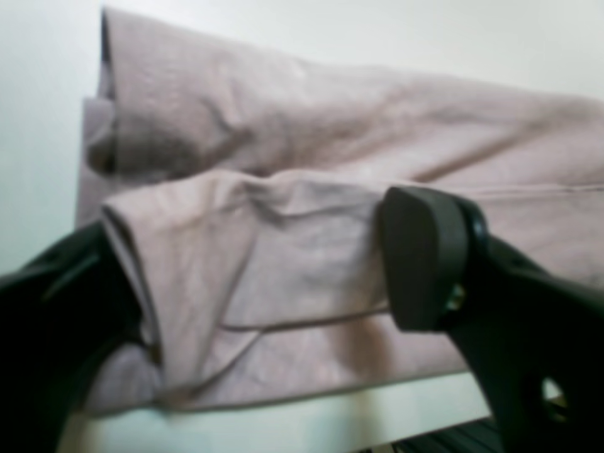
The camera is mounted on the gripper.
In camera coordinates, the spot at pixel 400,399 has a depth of 15.1cm.
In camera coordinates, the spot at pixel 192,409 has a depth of 11.5cm.
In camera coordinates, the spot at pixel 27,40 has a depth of 9.9cm.
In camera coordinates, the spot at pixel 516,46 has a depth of 18.6cm.
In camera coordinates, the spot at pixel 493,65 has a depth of 17.9cm.
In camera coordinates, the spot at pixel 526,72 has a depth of 18.9cm.
